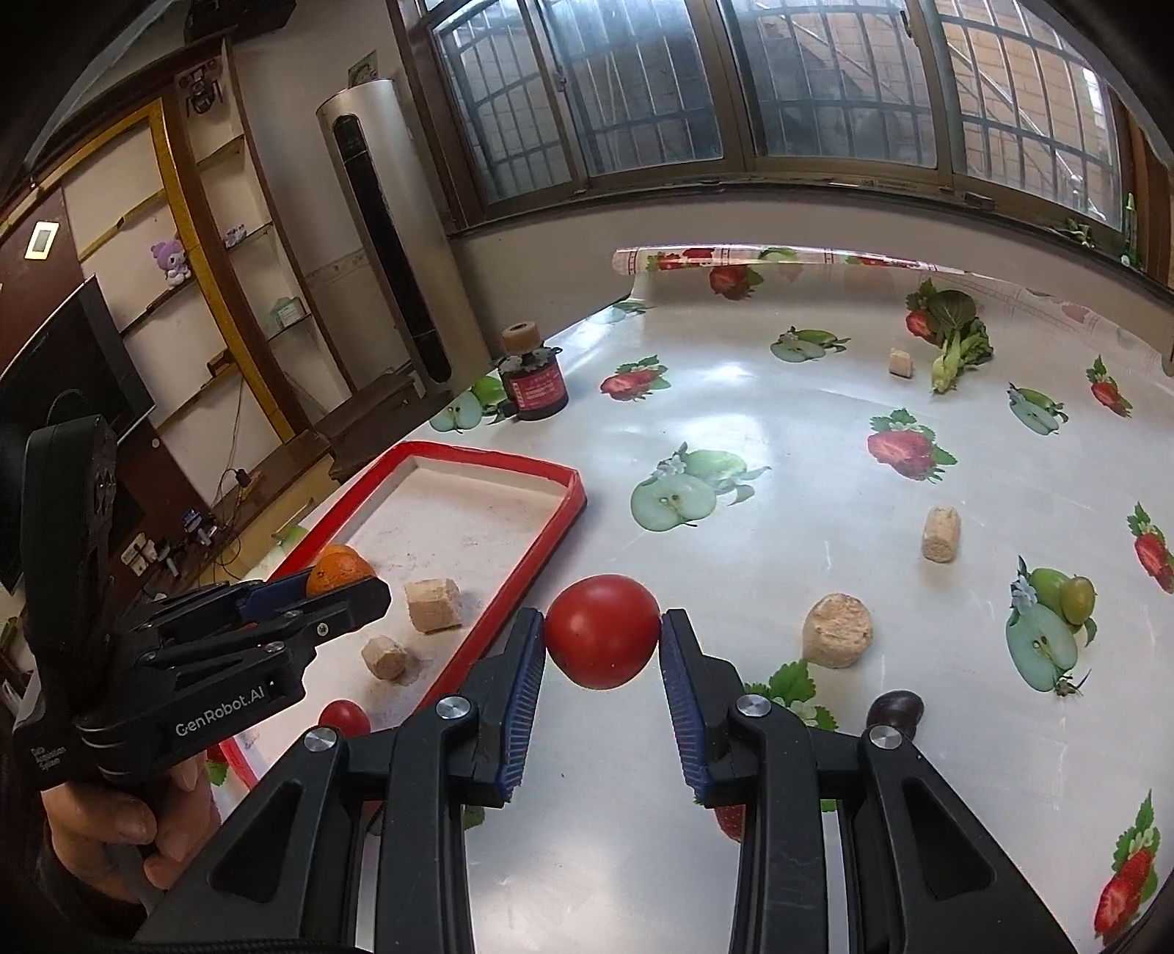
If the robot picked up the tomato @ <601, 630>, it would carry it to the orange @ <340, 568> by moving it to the left in the frame.
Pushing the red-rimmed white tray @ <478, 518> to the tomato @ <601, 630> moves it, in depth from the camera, closer
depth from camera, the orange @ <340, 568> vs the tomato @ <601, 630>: farther
